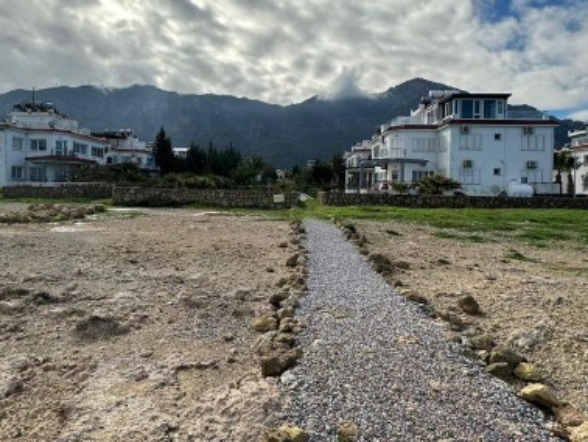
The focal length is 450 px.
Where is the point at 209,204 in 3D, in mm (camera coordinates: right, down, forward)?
(-7433, -1488, 38975)

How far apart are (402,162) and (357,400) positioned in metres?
47.1

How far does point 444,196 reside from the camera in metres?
38.4

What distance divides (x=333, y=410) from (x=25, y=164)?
214 ft

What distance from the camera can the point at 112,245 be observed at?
18.0 meters

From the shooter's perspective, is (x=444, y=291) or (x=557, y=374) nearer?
(x=557, y=374)

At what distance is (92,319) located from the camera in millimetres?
8713

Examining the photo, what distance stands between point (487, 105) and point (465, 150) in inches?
213

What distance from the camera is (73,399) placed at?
592 centimetres

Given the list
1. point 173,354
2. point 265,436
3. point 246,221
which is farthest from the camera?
point 246,221

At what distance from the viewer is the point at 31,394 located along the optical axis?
611 centimetres

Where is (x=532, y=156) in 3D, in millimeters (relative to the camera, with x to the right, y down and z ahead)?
(24502, -6833, 48485)

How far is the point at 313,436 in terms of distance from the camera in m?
4.79

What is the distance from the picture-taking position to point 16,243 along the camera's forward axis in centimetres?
1787

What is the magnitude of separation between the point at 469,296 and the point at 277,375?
554cm

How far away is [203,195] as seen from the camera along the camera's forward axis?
39370 millimetres

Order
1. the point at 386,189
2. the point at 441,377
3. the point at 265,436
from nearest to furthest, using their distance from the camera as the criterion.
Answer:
the point at 265,436
the point at 441,377
the point at 386,189

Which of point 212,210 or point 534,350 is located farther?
point 212,210

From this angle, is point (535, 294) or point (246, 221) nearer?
point (535, 294)

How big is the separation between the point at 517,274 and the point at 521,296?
2.91 metres

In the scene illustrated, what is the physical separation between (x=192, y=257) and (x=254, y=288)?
506 cm

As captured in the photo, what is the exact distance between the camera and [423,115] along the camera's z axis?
194ft

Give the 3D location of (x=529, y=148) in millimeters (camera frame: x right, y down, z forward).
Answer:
(24183, -7633, 48403)
